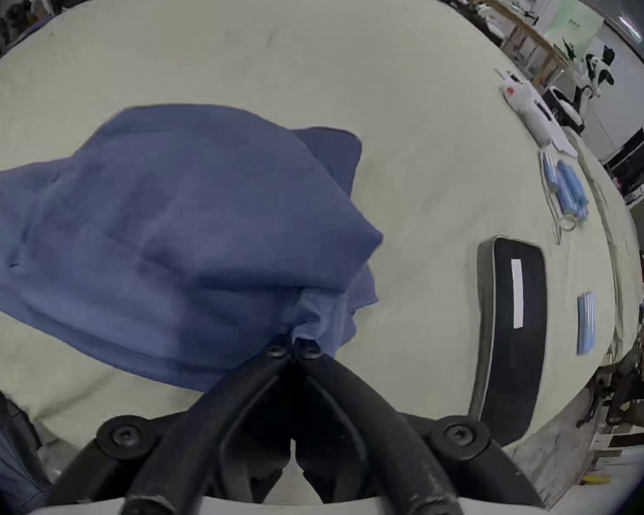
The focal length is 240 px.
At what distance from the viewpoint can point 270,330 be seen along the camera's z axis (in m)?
0.112

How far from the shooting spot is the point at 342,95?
17.5 cm

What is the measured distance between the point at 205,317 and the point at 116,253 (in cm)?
7.2

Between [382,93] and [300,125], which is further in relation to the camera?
[382,93]

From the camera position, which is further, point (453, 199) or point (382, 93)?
point (382, 93)

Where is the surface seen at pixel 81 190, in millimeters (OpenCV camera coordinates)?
(-169, -43, 107)

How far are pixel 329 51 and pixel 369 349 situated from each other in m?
0.278

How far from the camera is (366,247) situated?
13.4 cm

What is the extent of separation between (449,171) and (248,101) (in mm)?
172

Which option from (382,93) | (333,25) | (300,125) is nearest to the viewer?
(300,125)

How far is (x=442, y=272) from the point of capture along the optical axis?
0.147m

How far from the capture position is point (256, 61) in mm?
173

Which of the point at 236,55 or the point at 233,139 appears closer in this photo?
the point at 233,139

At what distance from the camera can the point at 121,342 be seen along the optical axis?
9.8 centimetres

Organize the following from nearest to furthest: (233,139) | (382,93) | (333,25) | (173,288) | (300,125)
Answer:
1. (173,288)
2. (233,139)
3. (300,125)
4. (382,93)
5. (333,25)

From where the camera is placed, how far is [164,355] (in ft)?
0.335

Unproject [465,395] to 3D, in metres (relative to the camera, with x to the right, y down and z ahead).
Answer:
(0.101, 0.097, 0.133)

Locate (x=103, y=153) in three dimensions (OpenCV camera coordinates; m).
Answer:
(-0.157, -0.072, 0.113)

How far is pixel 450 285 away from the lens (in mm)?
146

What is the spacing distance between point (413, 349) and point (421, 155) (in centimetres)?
14.1

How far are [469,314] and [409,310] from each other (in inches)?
1.96

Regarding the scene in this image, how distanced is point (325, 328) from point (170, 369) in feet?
0.276

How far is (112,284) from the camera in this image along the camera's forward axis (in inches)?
4.11
